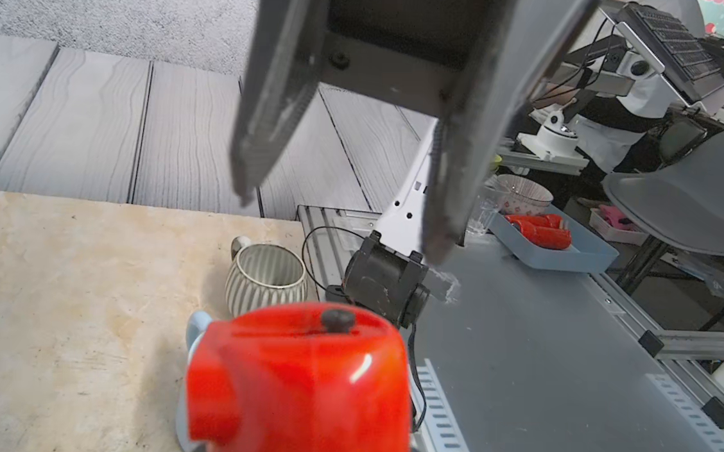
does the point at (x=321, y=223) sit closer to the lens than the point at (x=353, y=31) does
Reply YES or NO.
NO
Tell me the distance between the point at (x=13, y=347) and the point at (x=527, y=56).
50.6 centimeters
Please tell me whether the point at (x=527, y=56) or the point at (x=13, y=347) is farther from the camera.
the point at (x=13, y=347)
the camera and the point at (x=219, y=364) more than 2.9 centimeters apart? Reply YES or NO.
YES
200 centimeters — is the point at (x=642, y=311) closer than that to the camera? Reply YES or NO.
YES
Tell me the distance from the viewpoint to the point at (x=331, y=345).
7.0 centimeters
